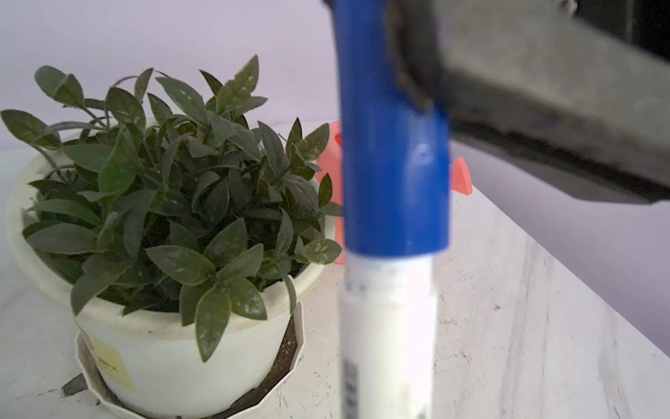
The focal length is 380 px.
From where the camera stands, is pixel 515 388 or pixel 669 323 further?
pixel 669 323

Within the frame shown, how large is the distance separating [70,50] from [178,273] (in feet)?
1.186

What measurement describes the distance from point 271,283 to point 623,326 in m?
0.534

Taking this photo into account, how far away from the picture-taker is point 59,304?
0.589ft

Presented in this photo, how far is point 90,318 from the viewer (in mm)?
178

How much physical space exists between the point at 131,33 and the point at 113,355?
0.334 m

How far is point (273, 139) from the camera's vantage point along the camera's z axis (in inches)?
8.35

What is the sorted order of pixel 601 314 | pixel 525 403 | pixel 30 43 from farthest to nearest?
pixel 601 314 > pixel 30 43 > pixel 525 403

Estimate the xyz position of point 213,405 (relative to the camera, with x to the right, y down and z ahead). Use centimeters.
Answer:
(-8.3, 12.7, 26.7)

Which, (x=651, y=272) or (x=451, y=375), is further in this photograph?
(x=651, y=272)

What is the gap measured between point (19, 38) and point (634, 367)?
732 millimetres

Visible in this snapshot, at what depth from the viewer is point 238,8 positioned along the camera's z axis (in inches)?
19.19

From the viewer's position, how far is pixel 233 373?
24.8 centimetres

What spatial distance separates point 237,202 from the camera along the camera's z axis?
20.9 cm

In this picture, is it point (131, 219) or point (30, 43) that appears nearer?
point (131, 219)

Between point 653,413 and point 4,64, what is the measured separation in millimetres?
742

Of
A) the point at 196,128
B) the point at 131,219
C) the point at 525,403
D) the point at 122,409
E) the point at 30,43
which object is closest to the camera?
the point at 131,219

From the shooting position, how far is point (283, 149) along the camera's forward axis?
0.217m

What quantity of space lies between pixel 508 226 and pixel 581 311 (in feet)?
0.534

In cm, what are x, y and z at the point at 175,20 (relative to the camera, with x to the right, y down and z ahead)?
(-16.5, -18.4, 45.8)

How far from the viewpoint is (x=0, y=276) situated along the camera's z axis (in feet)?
1.100

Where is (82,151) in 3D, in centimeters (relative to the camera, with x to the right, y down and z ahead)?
(-10.5, -2.1, 18.2)

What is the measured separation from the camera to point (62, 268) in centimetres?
19.3
